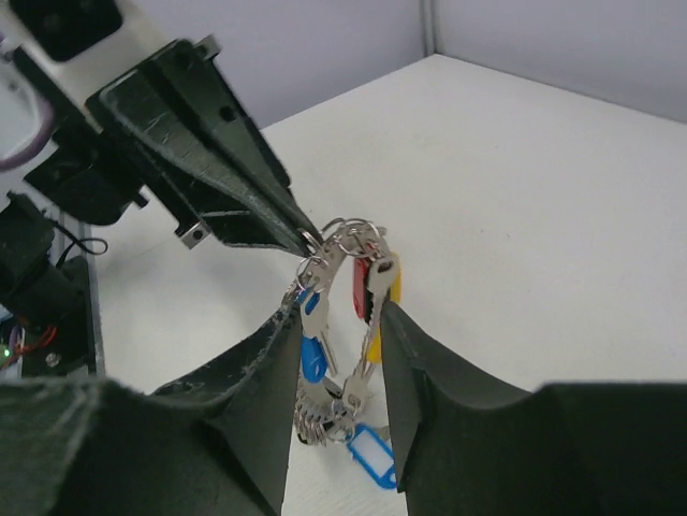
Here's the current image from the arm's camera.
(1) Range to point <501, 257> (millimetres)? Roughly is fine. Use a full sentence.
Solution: The depth of point <501, 257> is 405 millimeters.
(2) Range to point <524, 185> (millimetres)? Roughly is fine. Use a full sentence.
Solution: The depth of point <524, 185> is 477 millimeters.
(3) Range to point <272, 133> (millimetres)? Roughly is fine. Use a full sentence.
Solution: The depth of point <272, 133> is 725 millimeters.
